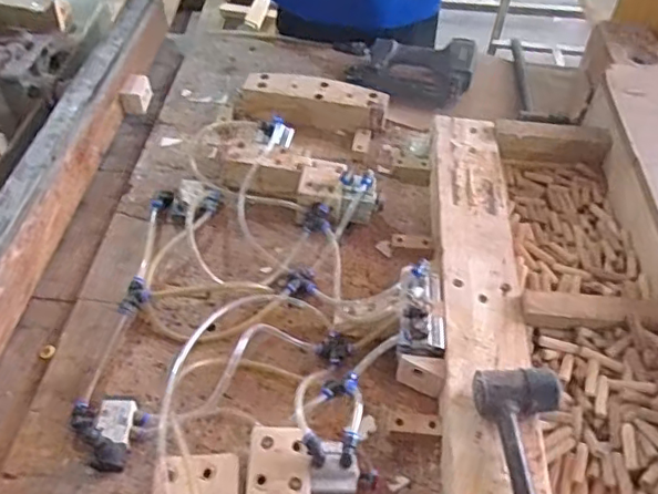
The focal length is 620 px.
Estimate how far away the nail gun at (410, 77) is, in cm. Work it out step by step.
Endpoints: (344, 72), (473, 71)
True span ≈ 24.5 cm
Span in pixels = √((473 - 344)² + (72 - 71)²) = 129 px
Distance = focal length × true span / span in pixels = 620 × 24.5 / 129 = 117.8 cm
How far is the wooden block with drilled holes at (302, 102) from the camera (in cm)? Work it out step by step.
Endpoints: (239, 91), (386, 114)
True span ≈ 26.2 cm
Span in pixels = √((386 - 239)² + (114 - 91)²) = 149 px
Distance = focal length × true span / span in pixels = 620 × 26.2 / 149 = 109.0 cm
